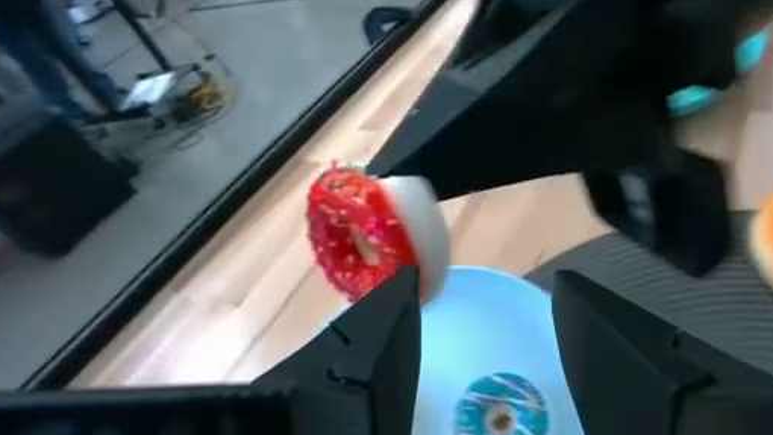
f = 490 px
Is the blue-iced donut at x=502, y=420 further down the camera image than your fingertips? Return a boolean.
True

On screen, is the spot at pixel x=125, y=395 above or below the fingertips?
Below

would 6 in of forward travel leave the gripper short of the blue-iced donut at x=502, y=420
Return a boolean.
False

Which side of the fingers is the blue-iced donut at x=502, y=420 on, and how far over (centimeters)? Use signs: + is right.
1.5

